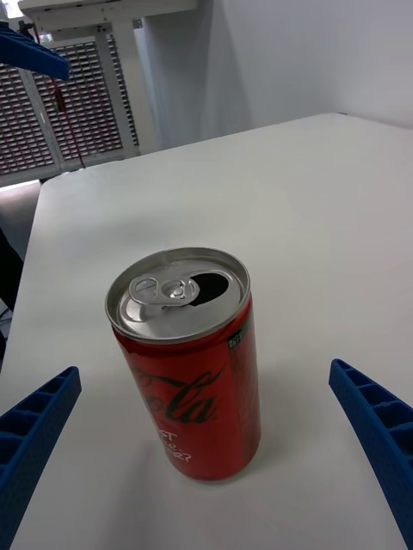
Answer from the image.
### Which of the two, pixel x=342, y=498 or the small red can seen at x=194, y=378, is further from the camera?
pixel x=342, y=498

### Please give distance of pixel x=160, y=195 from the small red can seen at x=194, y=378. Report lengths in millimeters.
386 mm

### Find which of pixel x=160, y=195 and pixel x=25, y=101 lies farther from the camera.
pixel x=25, y=101

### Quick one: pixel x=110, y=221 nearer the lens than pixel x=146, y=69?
yes

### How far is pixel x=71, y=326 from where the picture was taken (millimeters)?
269 mm

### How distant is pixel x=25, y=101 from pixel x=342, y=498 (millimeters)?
3437 mm

